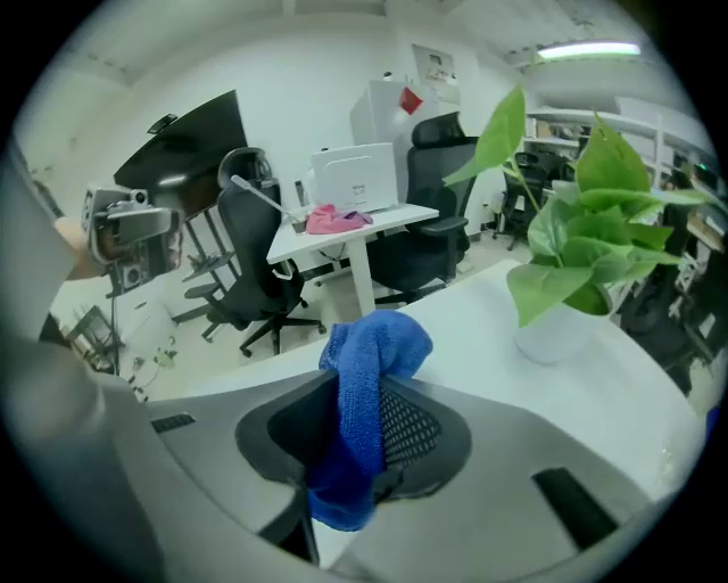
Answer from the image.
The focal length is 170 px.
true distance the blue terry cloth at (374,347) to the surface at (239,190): 0.79 m
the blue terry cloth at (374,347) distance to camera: 0.10 m
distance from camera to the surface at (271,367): 0.19 m
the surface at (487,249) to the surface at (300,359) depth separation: 1.64 m
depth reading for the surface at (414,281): 0.75 m
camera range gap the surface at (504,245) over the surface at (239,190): 1.30 m
